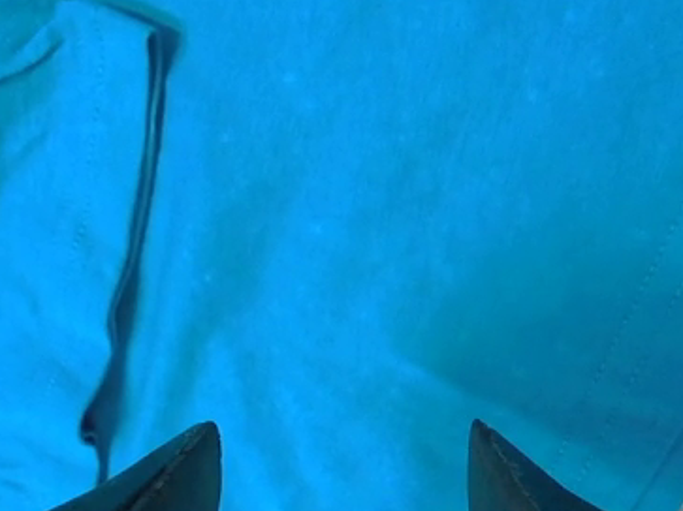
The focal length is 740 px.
what's the side-to-side gap from the fingers to the flat cloth near (x=409, y=151)
Measure in inches.

right: 0.6 in

Quick check: fingertips to the flat cloth near (x=409, y=151), along the approach axis, how far?
1: 4.6 in 2: 2.1 in

2

